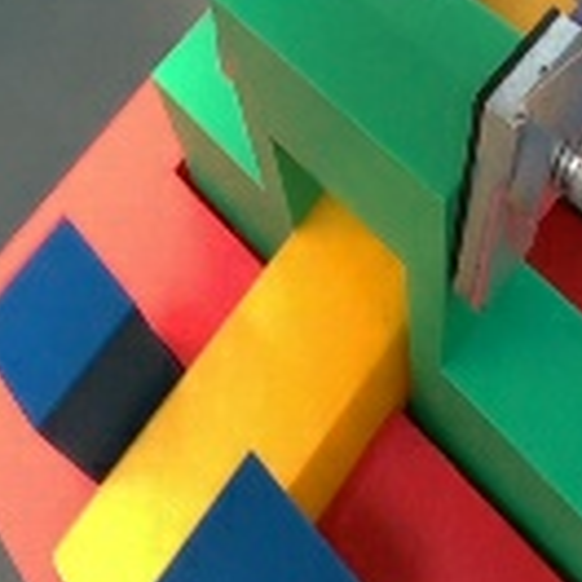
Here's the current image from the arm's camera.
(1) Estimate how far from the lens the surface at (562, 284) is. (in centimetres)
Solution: about 19.3 cm
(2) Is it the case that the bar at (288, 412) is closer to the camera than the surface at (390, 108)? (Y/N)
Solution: N
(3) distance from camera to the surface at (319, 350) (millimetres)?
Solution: about 172 mm
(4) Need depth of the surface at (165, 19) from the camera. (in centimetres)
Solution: about 34.6 cm
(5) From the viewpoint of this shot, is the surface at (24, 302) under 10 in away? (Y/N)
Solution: Y
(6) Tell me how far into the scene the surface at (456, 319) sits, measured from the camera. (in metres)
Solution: about 0.155 m
